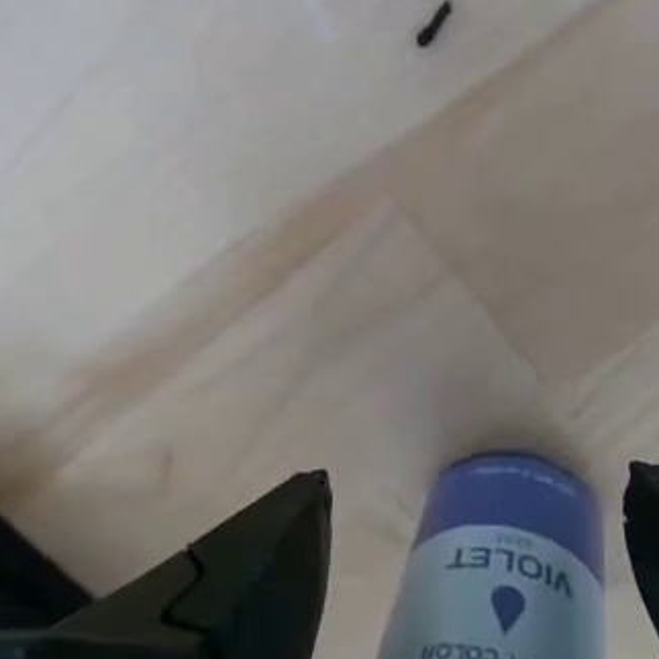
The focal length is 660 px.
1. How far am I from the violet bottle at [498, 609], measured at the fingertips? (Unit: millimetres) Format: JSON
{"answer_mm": 21}
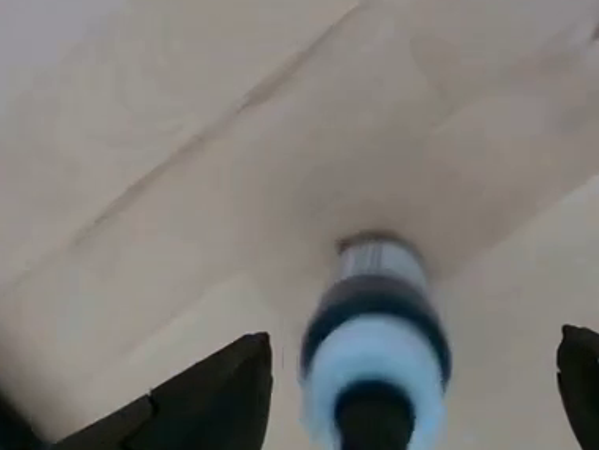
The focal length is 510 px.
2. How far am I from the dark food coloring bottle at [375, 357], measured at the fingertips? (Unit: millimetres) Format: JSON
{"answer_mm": 10}
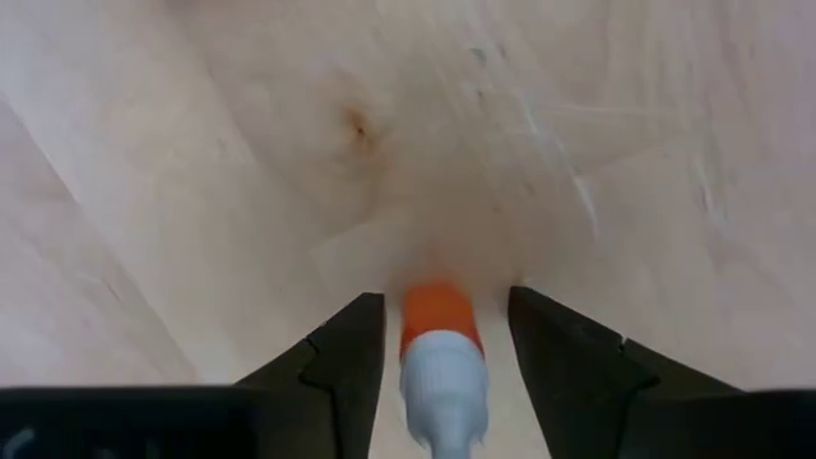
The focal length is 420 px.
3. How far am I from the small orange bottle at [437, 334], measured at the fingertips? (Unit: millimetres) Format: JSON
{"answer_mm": 22}
